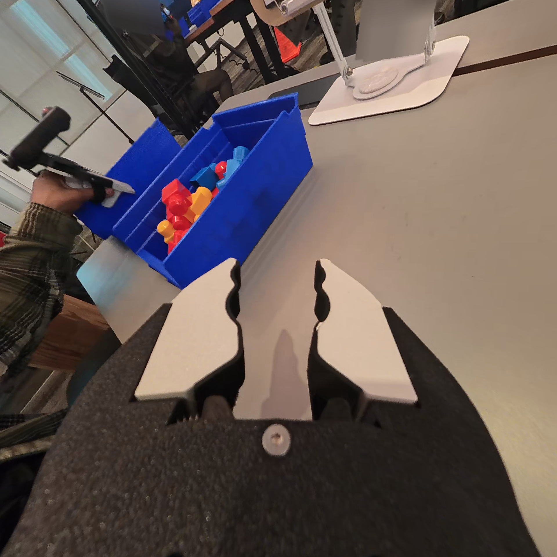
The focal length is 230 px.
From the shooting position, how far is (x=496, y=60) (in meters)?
0.31

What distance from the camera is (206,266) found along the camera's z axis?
291mm

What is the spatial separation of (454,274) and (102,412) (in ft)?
0.82

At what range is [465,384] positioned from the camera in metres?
0.17

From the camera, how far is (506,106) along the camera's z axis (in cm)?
26.6

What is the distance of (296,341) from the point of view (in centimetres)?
24.4

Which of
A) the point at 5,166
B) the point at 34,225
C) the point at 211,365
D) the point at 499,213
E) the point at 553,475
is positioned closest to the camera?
the point at 211,365

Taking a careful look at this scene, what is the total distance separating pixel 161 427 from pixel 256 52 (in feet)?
9.84

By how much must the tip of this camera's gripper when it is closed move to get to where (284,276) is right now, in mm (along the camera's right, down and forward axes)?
(7, 7, 152)

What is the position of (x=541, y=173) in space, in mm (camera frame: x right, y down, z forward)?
(240, -96, 213)

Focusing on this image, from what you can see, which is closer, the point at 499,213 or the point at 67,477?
the point at 67,477

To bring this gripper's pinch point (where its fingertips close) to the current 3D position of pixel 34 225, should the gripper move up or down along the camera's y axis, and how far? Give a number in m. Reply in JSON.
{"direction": "up", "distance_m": 0.082}

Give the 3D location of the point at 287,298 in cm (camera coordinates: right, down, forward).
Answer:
(1.1, 2.4, 27.8)

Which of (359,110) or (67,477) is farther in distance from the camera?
(359,110)

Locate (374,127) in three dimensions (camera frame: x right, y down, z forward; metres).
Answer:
(0.148, -0.234, 0.361)

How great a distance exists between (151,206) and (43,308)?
0.27 m

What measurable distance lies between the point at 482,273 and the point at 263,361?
21.6 cm

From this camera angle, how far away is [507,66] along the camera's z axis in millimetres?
295

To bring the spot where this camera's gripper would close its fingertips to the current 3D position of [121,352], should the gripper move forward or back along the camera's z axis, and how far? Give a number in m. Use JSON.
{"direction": "back", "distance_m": 0.072}

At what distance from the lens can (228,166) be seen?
354 millimetres

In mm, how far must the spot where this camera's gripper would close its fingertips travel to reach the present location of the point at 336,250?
153

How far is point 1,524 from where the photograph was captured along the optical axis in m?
0.23

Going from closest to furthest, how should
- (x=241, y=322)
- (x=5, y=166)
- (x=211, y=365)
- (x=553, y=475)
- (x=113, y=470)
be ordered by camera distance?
(x=113, y=470)
(x=211, y=365)
(x=553, y=475)
(x=241, y=322)
(x=5, y=166)

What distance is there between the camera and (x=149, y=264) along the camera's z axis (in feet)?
1.21

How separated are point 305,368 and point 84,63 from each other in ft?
19.00

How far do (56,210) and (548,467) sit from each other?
66.9cm

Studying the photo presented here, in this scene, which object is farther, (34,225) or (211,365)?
(34,225)
